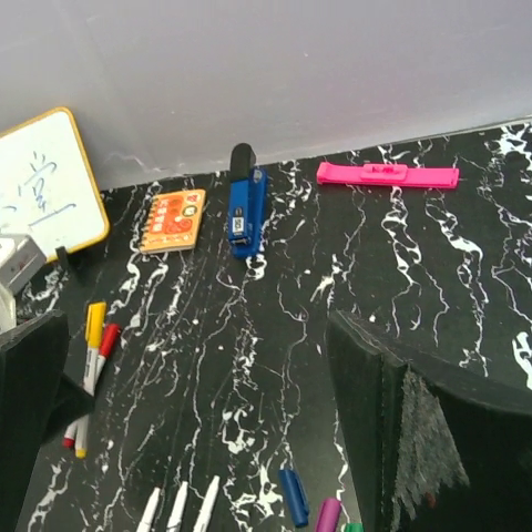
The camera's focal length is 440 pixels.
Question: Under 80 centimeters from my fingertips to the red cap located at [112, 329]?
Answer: yep

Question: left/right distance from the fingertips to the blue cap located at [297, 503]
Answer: From here, 2.7 inches right.

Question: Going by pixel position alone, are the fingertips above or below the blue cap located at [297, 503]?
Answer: The fingertips appear above the blue cap located at [297, 503] in the photo.

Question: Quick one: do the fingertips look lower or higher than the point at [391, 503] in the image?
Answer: The fingertips are higher in the image.

